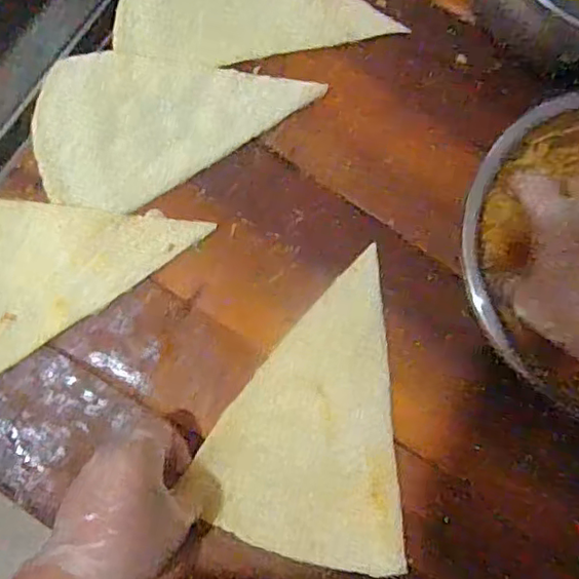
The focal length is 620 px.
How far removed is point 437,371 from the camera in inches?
19.54

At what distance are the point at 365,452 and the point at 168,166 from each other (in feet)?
0.930

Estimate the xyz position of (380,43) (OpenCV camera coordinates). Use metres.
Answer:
(0.079, -0.215, 0.531)

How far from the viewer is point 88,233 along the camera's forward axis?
50.6 cm

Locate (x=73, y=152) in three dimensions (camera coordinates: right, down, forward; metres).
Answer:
(-0.181, -0.115, 0.502)

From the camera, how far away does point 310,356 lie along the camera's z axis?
0.515 m

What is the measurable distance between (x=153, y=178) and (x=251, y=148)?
0.088 m

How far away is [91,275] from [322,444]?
231 millimetres

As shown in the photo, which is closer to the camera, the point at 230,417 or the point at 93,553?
the point at 93,553

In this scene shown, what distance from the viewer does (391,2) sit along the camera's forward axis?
0.544m

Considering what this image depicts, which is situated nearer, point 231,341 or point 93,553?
point 93,553

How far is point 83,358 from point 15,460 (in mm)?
91

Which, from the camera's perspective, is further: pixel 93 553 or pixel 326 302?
pixel 326 302

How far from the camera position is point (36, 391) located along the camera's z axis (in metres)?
0.491

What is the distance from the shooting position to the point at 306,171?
526mm

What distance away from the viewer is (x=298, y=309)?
51.7cm

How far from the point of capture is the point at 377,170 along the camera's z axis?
52.5 cm

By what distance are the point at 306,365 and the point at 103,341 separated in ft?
0.547

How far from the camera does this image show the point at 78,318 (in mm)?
500

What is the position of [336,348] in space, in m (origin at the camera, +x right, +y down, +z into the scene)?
(0.037, 0.047, 0.513)

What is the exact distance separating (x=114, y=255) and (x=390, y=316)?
9.12 inches
